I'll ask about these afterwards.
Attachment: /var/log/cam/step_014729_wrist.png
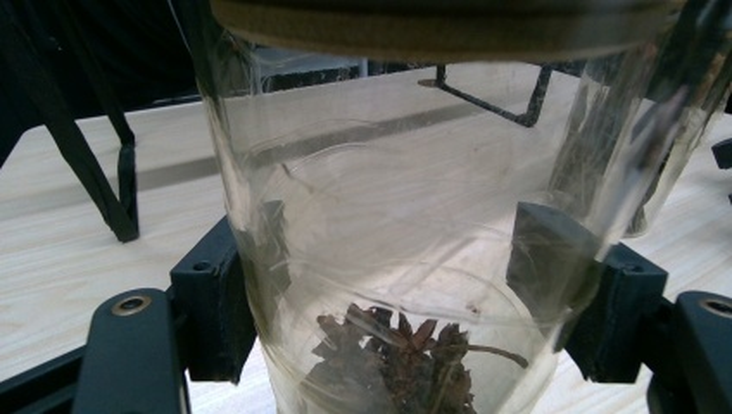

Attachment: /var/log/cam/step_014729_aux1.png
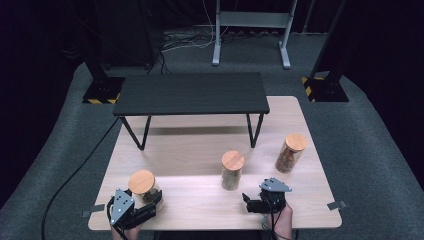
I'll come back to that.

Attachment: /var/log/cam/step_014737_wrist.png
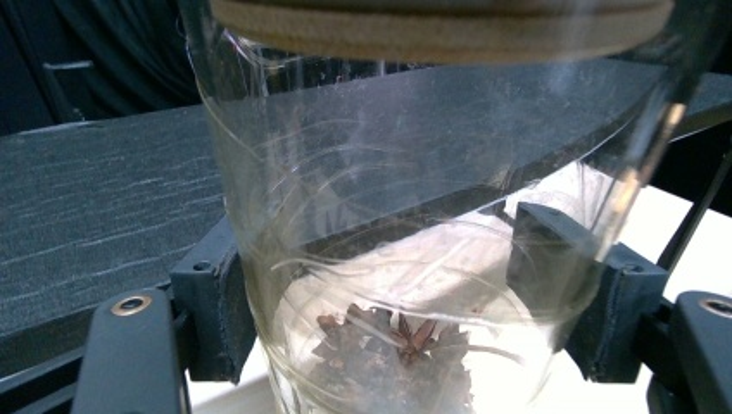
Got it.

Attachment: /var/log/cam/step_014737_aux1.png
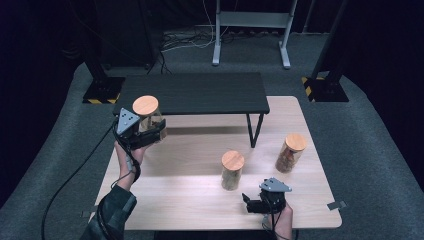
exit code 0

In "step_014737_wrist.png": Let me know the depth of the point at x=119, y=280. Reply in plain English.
Measured from the camera, the point at x=119, y=280 is 11.6 centimeters away.
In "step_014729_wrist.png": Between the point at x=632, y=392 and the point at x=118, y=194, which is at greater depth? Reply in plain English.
Of the point at x=632, y=392 and the point at x=118, y=194, the camera is farther from the point at x=118, y=194.
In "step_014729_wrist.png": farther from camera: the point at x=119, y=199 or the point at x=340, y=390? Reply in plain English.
In terms of distance to the camera, between the point at x=119, y=199 and the point at x=340, y=390 the larger belongs to the point at x=119, y=199.
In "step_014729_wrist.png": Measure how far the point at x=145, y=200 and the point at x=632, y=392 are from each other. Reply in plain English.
Measured in 3D, the distance from the point at x=145, y=200 to the point at x=632, y=392 is 35.8 centimeters.
